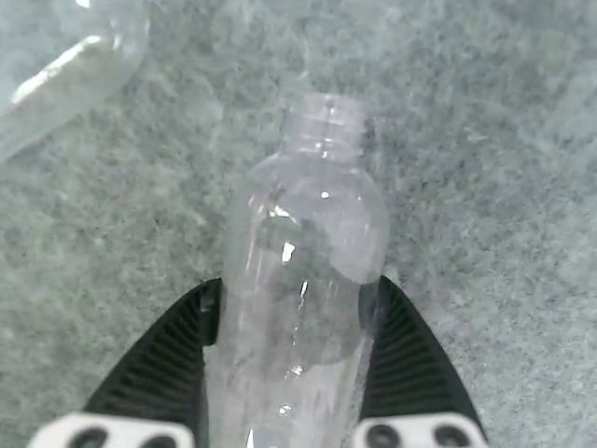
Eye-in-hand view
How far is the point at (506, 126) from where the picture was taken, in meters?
approximately 0.127 meters
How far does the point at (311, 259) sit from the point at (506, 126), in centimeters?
approximately 7.1 centimeters
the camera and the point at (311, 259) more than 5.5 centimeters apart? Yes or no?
yes
